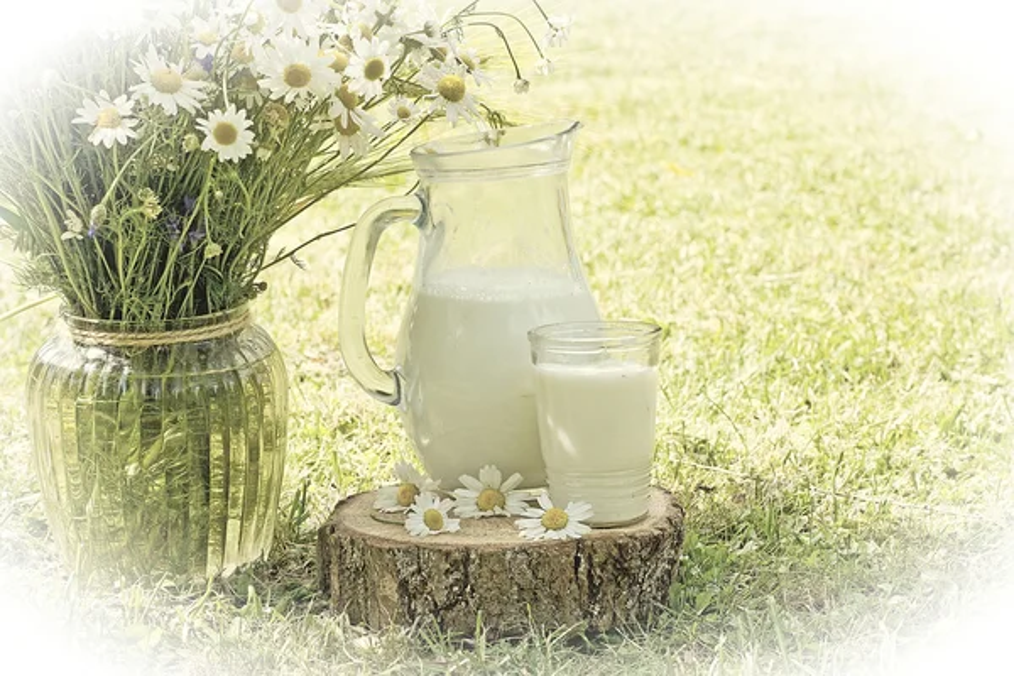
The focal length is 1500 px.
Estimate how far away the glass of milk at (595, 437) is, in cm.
232.8
